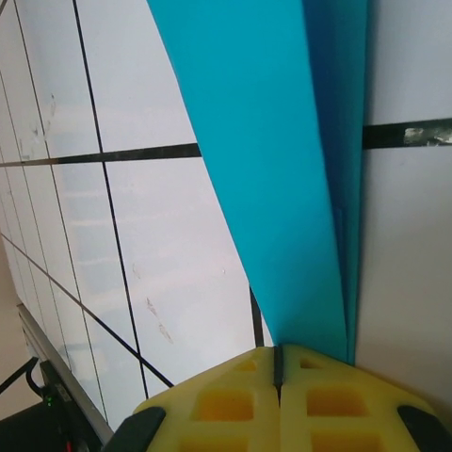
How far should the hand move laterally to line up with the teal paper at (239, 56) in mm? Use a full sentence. The TCP must translate sideways to align with the teal paper at (239, 56), by 8 mm to the left.
